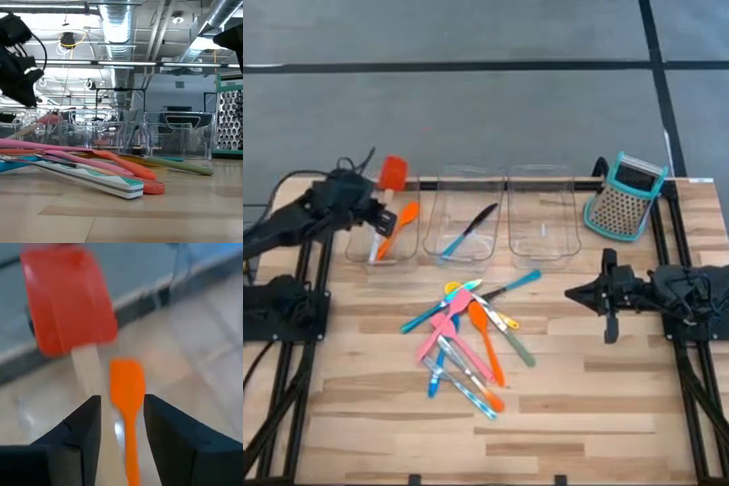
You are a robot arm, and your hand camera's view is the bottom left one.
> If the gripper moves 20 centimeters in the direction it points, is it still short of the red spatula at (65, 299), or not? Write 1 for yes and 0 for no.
0
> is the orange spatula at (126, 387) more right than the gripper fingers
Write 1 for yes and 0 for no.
1
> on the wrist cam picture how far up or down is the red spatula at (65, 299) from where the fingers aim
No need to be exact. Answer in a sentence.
You need 5 centimeters up.
